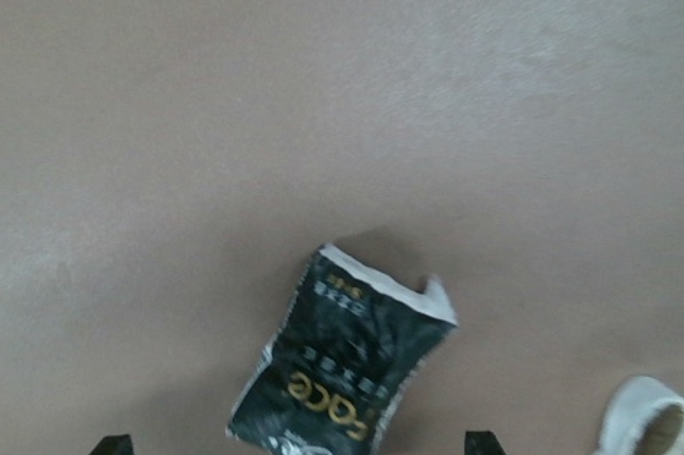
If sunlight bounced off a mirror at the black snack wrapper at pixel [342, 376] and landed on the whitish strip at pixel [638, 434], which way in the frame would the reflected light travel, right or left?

right

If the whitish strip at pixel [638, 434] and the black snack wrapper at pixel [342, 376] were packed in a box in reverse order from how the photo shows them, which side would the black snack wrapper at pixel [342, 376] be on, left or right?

right

